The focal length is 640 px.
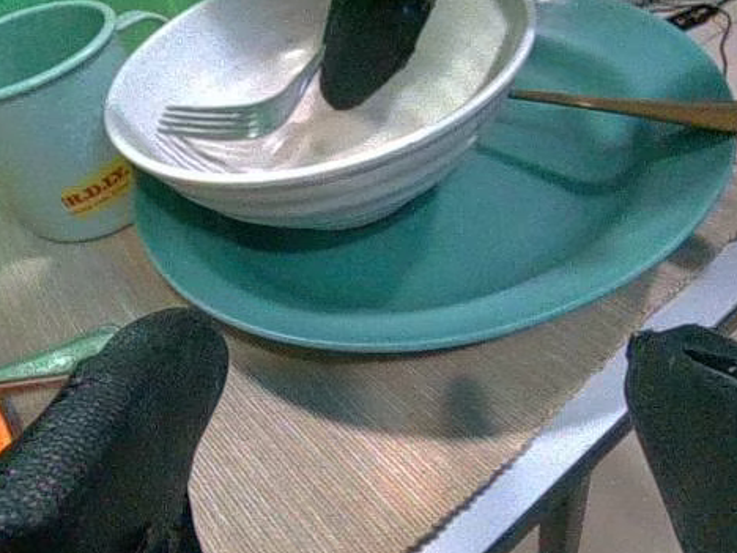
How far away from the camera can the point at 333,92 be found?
25.6 centimetres

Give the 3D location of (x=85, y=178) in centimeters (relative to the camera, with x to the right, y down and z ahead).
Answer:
(-11.5, -4.0, 26.2)

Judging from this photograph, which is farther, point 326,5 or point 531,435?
point 326,5

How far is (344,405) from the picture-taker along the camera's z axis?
0.204m

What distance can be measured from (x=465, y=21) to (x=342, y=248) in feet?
0.320

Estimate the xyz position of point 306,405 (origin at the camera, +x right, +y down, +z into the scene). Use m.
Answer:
(-0.020, 0.042, 0.206)

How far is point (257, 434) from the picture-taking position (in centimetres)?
20.3

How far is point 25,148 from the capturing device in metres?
0.246

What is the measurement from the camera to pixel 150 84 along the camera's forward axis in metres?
0.255

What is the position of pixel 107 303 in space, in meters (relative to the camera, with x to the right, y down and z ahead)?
(-0.103, 0.011, 0.254)

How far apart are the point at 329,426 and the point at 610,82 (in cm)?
17.5

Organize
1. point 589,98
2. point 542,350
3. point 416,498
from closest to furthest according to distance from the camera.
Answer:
point 416,498 < point 542,350 < point 589,98

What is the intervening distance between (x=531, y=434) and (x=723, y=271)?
0.089 m

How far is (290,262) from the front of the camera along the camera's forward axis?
0.238 meters

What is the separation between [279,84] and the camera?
291 millimetres

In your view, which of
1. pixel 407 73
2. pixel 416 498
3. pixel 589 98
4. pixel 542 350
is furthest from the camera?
pixel 407 73

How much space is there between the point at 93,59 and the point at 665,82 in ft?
0.703

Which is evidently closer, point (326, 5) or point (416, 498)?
point (416, 498)

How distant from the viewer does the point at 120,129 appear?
221mm

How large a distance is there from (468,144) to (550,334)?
0.066m

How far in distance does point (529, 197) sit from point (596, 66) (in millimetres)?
72

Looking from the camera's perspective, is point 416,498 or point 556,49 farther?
point 556,49

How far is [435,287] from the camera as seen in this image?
21.9 centimetres
